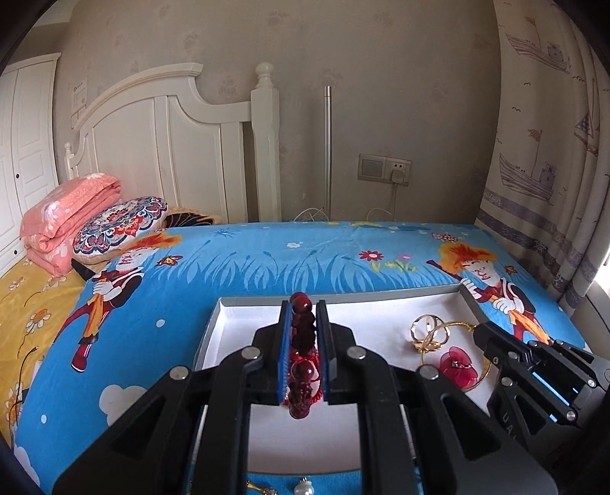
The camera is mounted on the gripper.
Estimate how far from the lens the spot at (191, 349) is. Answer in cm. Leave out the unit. 20.9
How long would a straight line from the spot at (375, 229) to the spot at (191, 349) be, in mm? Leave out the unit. 376
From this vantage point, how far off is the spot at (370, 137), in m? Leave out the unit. 0.669
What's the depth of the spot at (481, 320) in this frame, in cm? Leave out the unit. 20.1
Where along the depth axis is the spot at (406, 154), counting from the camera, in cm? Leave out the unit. 67.0
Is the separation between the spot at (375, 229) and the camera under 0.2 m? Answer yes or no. No.
